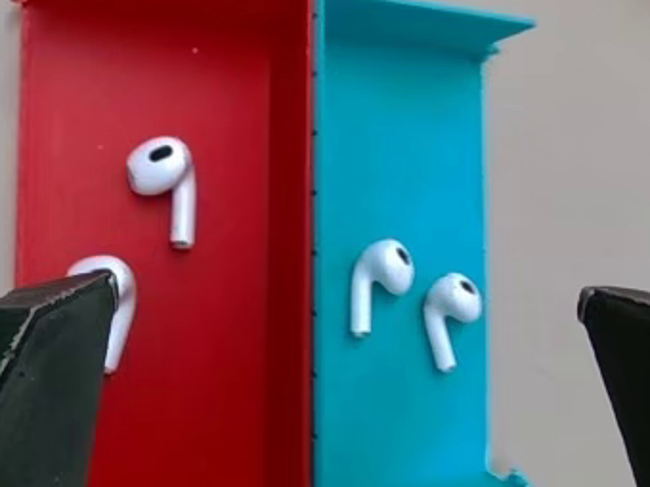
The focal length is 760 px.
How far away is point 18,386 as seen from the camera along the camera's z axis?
68 millimetres

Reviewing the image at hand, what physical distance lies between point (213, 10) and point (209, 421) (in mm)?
114

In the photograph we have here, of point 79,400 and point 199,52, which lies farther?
point 199,52

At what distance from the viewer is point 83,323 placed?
8.8 cm

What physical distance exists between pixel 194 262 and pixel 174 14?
0.228ft

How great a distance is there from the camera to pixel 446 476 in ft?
0.768

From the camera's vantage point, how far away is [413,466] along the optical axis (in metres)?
0.231

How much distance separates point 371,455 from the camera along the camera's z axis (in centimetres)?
22.6

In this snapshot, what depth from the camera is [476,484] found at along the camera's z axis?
232mm

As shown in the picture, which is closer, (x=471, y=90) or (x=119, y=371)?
(x=119, y=371)

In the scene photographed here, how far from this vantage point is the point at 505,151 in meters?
0.257

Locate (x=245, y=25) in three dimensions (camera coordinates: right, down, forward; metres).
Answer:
(-0.023, -0.062, 0.216)

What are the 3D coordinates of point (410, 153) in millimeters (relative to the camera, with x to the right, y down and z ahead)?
(27, -28, 240)

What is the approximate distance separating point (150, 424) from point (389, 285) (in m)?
0.080

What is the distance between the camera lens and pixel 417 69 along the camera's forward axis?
24.3cm

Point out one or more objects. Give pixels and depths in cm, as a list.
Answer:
- earbuds (457, 298): 23.1 cm

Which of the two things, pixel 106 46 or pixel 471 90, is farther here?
pixel 471 90

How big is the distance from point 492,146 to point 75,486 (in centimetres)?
19.9
